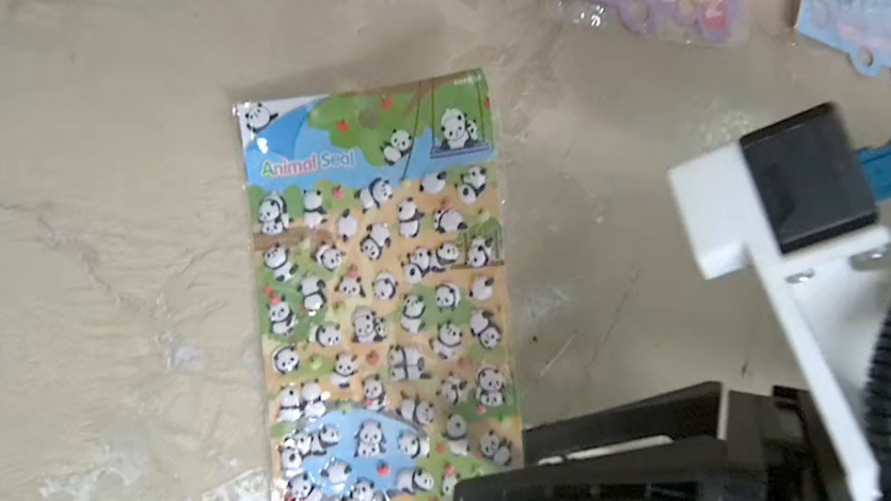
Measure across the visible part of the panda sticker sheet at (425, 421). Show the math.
Real size ≈ 9.6 cm
Opposite edges: (269, 437), (518, 413)
Size in pixels = √((518 - 269)² + (437 - 413)²) = 250 px
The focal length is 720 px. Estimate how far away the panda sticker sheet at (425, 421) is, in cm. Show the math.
Depth = focal length × real size / size in pixels = 720 × 9.6 / 250 = 27.6 cm
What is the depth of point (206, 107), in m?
0.27
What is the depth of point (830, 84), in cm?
35.0
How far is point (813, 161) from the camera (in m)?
0.17
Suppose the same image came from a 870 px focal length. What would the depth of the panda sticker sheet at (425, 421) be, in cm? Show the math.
Depth = focal length × real size / size in pixels = 870 × 9.6 / 250 = 33.4 cm
